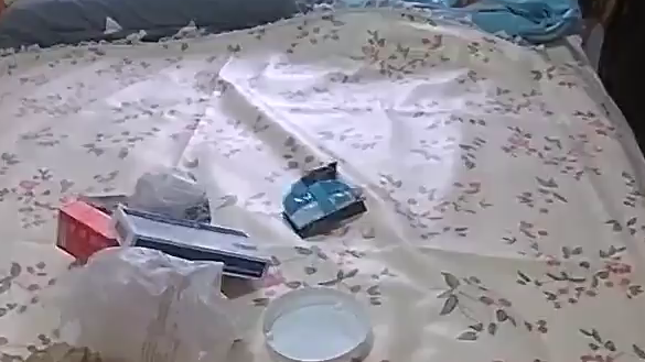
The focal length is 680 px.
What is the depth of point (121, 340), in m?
0.482
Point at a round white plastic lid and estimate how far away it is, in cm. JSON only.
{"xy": [312, 327], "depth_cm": 56.9}
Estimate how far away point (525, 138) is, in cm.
85.6
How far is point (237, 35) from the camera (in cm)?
109.6
